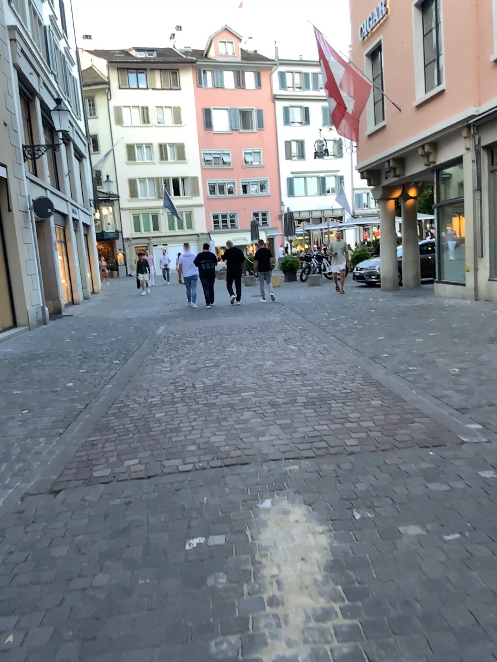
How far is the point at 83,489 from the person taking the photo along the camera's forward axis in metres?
3.22

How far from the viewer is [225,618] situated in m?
1.91

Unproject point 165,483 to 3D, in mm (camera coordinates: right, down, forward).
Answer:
(-465, 910, 3139)

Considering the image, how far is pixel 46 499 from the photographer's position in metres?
3.14

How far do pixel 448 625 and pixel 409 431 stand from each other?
1954 millimetres

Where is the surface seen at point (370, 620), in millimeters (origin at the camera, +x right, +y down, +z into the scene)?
(407, 986, 1831)

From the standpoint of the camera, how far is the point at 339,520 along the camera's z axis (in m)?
2.53

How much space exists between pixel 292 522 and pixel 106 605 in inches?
34.9

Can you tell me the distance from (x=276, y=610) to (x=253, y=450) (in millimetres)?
1659

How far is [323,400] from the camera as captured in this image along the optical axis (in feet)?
15.1

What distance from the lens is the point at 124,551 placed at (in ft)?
8.05

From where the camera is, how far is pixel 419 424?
3.82 m

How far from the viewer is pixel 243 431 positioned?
156 inches

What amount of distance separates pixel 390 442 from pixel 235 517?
1.31 meters

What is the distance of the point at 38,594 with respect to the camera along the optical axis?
219 cm

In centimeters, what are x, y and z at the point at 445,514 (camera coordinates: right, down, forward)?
(90, 87, 250)
